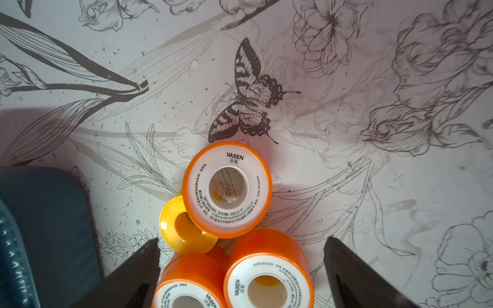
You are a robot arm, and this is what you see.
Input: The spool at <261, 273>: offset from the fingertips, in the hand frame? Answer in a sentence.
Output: Measured from the fingertips in the gripper frame, the spool at <261, 273> lies 1.4 cm to the right, 5.1 cm down and 1.8 cm forward.
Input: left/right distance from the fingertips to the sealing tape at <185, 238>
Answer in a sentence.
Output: The lateral offset of the sealing tape at <185, 238> from the gripper fingertips is 5.5 cm to the left.
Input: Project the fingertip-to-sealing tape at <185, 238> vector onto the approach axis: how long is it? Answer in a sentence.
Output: Moving straight along its axis, the tool tip reaches the level of the sealing tape at <185, 238> after 5.1 cm.
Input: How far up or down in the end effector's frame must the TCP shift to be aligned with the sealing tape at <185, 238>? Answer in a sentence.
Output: The TCP, moving up or down in the tool frame to center on the sealing tape at <185, 238>, needs to go 5.6 cm down.
